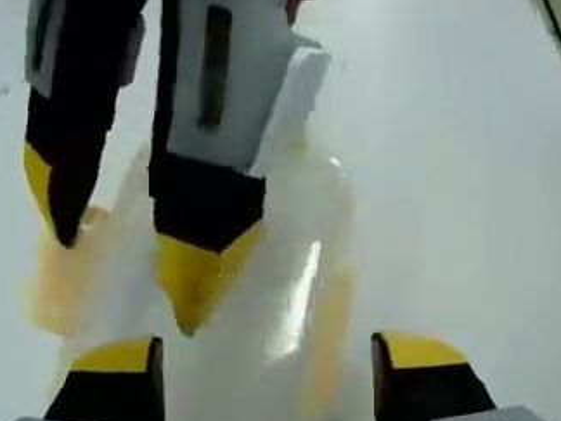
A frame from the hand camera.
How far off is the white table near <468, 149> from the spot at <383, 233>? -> 10.3 centimetres
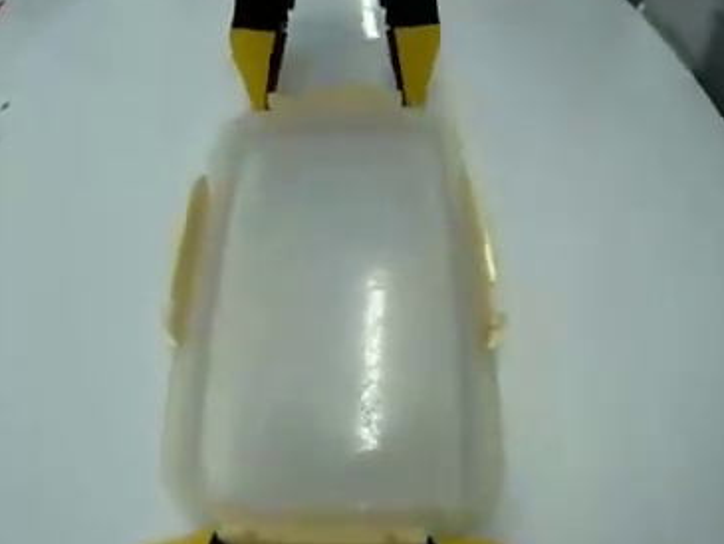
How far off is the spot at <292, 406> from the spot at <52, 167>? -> 21.8 centimetres
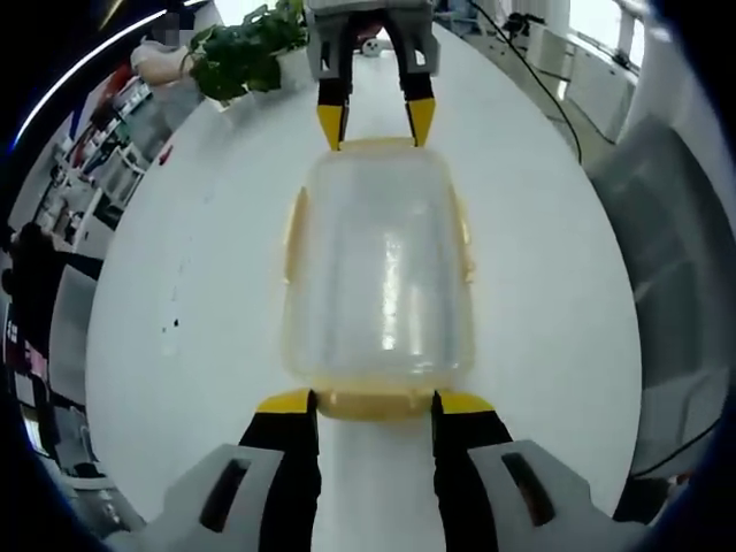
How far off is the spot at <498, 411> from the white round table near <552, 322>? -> 9.7 centimetres
